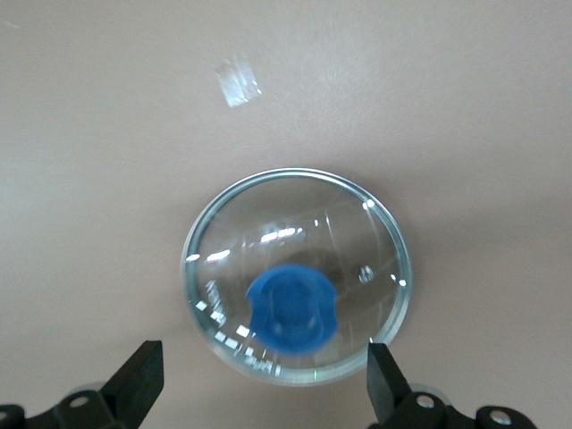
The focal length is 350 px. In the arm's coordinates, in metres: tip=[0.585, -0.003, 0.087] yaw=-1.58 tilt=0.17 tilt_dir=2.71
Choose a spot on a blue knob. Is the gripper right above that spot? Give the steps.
Blue knob: at (290, 308)
Where the gripper would land: (278, 298)
Error right in the image ≈ 0.008 m
Error up in the image ≈ -0.008 m
Image right, in the arm's axes = (cos(yaw), sin(yaw)) = (cos(-1.58), sin(-1.58)) = (-0.009, -1.000)
Image up, in the arm's axes = (-sin(yaw), cos(yaw)) = (1.000, -0.009)
Move = error right × image right + error up × image up = 0.008 × (-0.009, -1.000) + (-0.008) × (1.000, -0.009) = (-0.008, -0.008) m
Target = tip + move = (0.585, -0.003) + (-0.008, -0.008) = (0.577, -0.011) m
Distance to move = √((-0.008)² + (-0.008)²) = 0.011 m
Lined up (within 0.02 m)? 0.011 < 0.02, so yes
